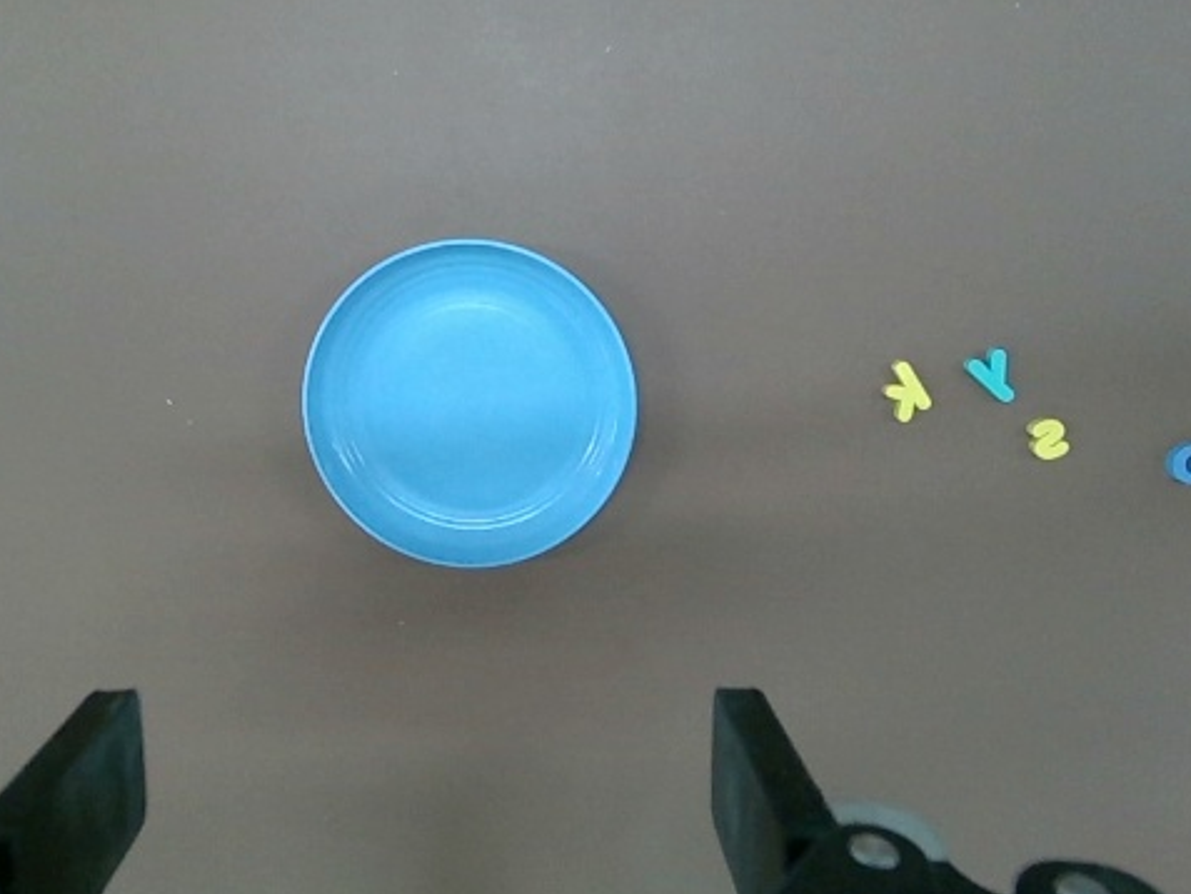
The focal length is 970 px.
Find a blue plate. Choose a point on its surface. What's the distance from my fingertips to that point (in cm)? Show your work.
Where the fingertips would meet: pixel (431, 711), depth ≈ 16.4 cm
Blue plate: pixel (470, 403), depth ≈ 59.2 cm
Ahead = object depth − fingertip depth = 59.2 − 16.4 = 42.8 cm
Right of the fingertips ≈ -0.3 cm
Down from the fingertips ≈ -2.7 cm
Total distance = √(ahead² + right² + down²) = √(42.8² + (-0.3)² + (-2.7)²) = 42.9 cm
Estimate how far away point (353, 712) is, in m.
0.627
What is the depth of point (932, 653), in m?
0.605
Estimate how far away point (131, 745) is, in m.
0.147
